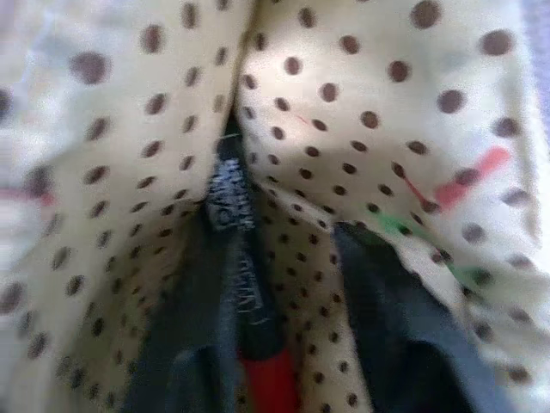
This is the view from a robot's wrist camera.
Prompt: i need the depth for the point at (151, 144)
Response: I'd estimate 3 in.

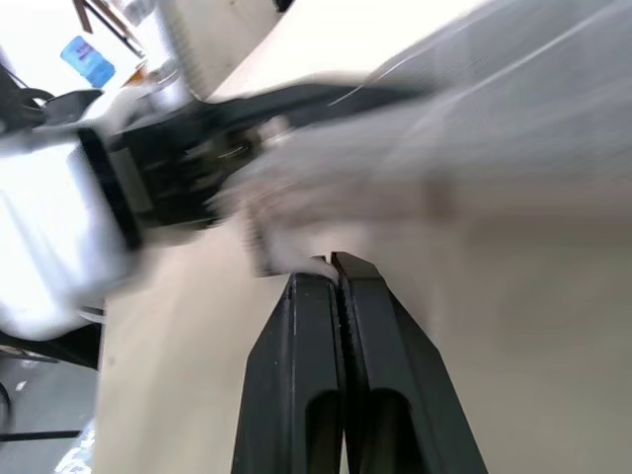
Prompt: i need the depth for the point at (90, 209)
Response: I'd estimate 3 in.

